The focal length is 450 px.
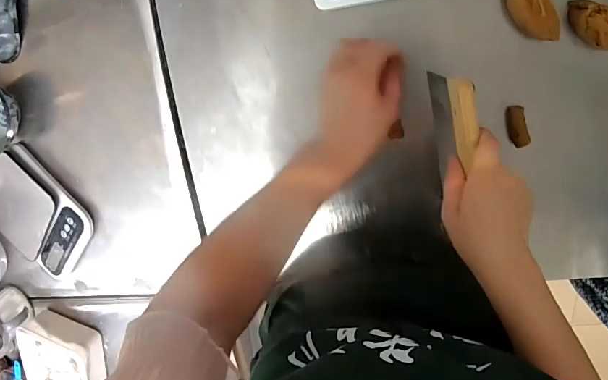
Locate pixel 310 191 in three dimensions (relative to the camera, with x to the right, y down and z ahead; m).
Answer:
(0.006, 0.001, 0.376)

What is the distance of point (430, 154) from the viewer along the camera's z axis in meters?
0.490

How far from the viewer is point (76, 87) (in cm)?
53.3

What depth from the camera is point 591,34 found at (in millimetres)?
370

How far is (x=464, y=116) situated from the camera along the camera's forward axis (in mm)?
352

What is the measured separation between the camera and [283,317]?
1.632 feet

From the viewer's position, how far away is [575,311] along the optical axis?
1270mm

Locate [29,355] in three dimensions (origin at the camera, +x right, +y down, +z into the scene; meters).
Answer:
(-0.470, 0.258, 0.613)

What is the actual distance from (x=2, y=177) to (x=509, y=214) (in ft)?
2.263

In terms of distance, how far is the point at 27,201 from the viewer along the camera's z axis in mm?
579

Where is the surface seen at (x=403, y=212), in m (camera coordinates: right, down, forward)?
(0.116, 0.025, 0.512)

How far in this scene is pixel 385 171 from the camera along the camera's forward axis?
1.682 feet

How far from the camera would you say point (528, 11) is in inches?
14.90
